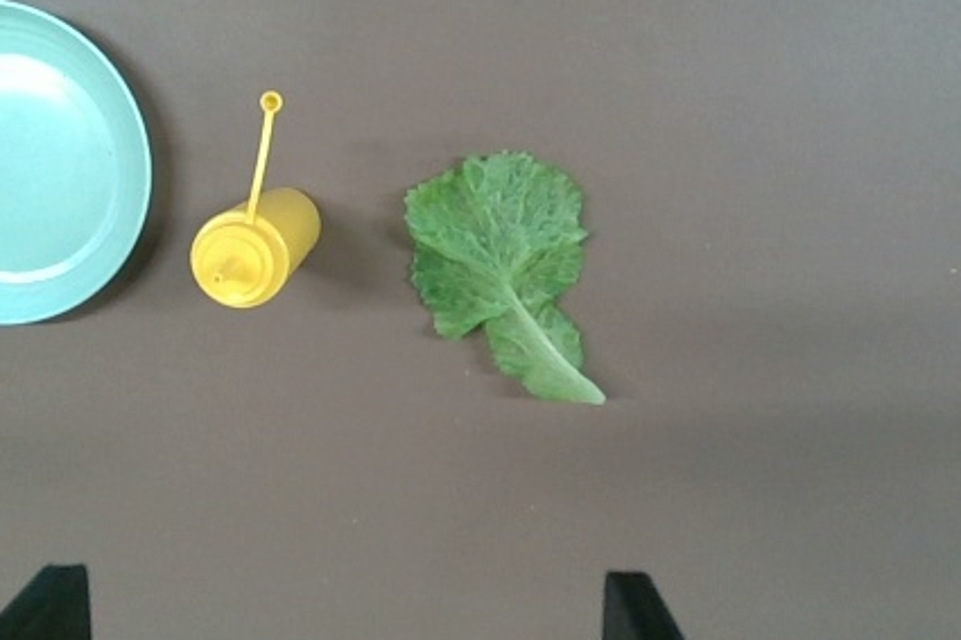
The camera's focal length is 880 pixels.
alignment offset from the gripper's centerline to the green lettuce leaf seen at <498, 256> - 7 cm right / 3 cm up
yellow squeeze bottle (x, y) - <254, 247>
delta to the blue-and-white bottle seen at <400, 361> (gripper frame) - Not in frame
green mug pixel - Not visible
